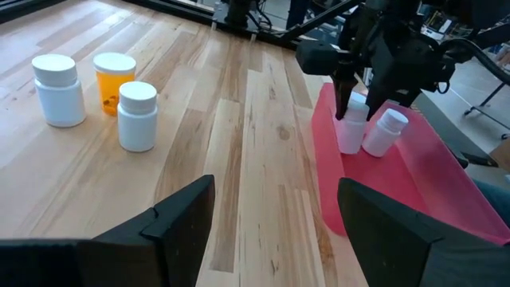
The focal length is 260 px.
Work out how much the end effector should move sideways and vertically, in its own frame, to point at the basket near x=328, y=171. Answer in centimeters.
right by 7.5 cm / down by 8.0 cm
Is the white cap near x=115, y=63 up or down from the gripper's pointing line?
up
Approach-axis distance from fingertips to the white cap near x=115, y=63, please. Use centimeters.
21.7 cm
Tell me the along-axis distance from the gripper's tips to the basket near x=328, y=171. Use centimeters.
18.4 cm
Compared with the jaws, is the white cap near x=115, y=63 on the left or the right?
left
